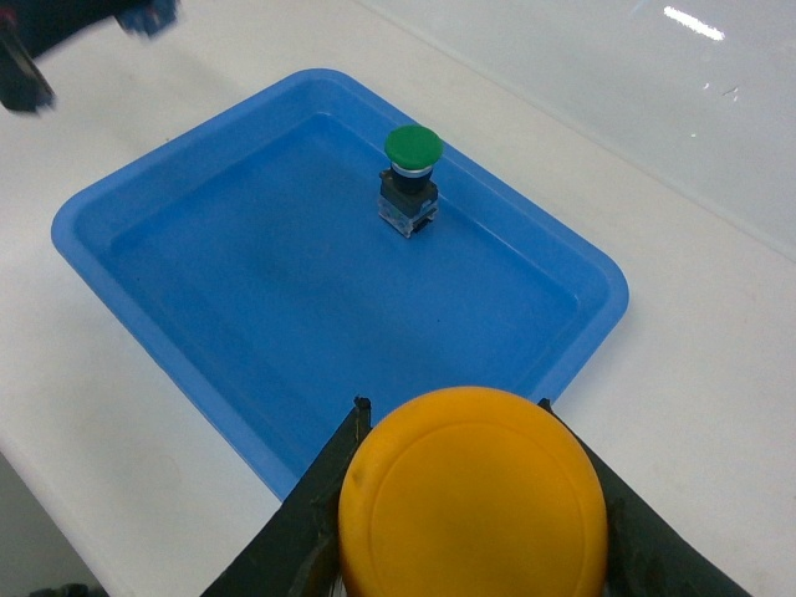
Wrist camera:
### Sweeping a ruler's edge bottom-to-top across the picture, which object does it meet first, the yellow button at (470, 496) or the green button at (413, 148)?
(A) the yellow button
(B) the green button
A

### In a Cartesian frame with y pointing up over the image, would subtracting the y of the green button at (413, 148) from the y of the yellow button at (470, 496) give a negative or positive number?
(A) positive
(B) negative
B

